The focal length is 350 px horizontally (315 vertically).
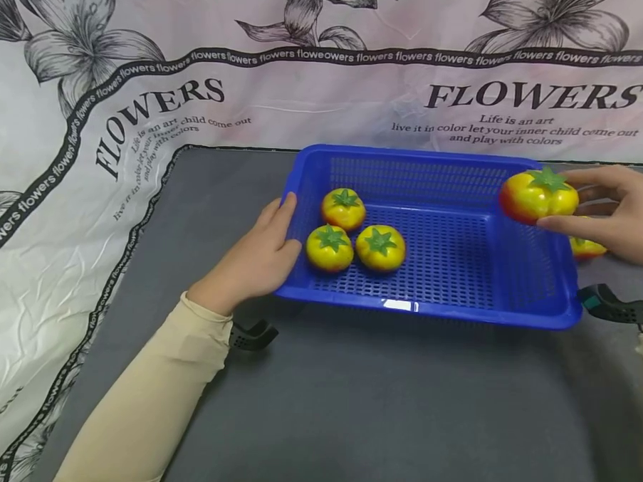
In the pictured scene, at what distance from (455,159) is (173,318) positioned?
47.0 centimetres

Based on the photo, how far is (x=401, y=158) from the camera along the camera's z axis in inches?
21.83

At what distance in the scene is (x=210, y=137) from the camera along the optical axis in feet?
2.13

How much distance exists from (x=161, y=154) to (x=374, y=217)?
397 millimetres

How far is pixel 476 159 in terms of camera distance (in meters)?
0.54

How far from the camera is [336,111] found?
1.890ft

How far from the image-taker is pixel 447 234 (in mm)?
540

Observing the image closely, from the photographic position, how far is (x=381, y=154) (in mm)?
556

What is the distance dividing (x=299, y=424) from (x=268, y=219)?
10.81 inches

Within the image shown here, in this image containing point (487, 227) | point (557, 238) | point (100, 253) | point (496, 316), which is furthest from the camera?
point (487, 227)

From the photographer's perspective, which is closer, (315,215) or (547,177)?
(547,177)

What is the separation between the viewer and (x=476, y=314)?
0.37 m

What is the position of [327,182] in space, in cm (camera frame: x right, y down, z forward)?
(0.9, -10.1, 54.4)

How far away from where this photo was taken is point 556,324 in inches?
14.25

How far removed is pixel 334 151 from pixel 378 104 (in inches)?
4.73

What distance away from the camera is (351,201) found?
20.19 inches

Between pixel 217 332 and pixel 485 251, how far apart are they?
0.40 m

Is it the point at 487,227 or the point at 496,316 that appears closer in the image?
the point at 496,316

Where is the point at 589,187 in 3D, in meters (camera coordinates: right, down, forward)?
(0.300, -0.066, 0.390)

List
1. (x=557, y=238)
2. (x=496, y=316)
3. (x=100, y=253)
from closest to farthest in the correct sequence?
(x=496, y=316)
(x=557, y=238)
(x=100, y=253)

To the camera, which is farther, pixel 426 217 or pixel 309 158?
pixel 426 217

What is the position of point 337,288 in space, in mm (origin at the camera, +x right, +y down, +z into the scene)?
(23, 76, 499)

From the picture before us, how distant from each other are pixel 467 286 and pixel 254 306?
30.5 cm
